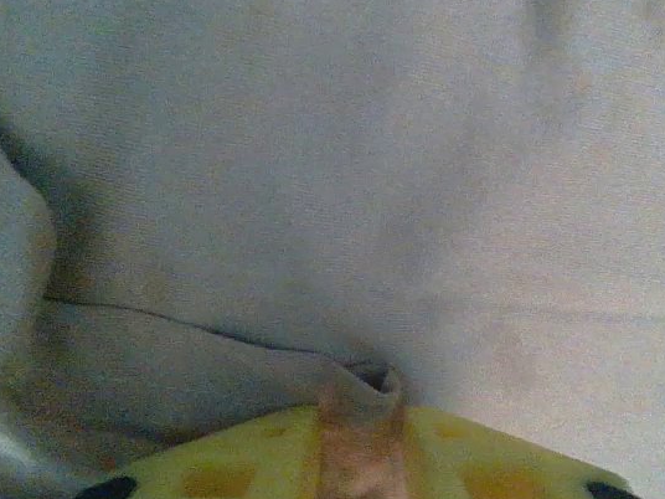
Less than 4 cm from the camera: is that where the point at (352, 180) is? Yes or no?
No.
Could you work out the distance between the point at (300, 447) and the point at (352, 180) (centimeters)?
4
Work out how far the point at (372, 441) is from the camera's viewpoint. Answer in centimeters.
10
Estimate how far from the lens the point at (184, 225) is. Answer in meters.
0.08
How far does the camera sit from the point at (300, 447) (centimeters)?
7
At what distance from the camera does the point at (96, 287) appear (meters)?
0.08
